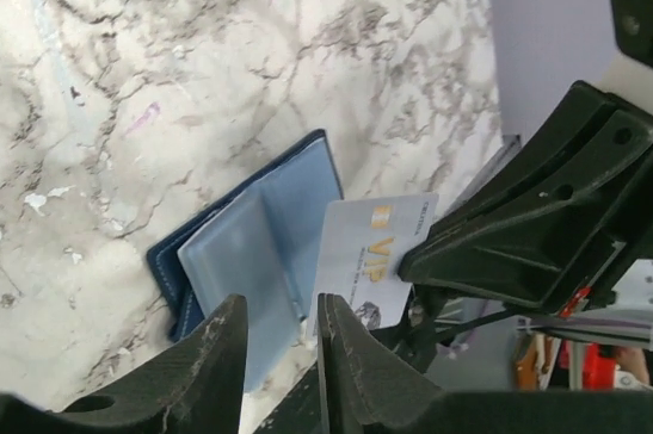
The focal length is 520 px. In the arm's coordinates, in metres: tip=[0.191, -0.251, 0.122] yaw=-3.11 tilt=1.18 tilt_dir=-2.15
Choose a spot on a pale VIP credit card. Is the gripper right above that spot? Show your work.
Pale VIP credit card: at (377, 227)
Spot straight below the gripper: (77, 284)
Error right in the image ≈ 0.089 m
Error up in the image ≈ 0.024 m
Image right, in the arm's axes = (cos(yaw), sin(yaw)) = (cos(-3.11), sin(-3.11)) = (-1.000, -0.032)
Image up, in the arm's axes = (-sin(yaw), cos(yaw)) = (0.032, -1.000)
Move = error right × image right + error up × image up = 0.089 × (-1.000, -0.032) + 0.024 × (0.032, -1.000) = (-0.088, -0.027) m
New position = tip + move = (0.191, -0.251) + (-0.088, -0.027) = (0.103, -0.278) m
Distance to move = √((-0.088)² + (-0.027)²) = 0.092 m
Lined up (within 0.02 m)? 0.092 ≥ 0.02, so no
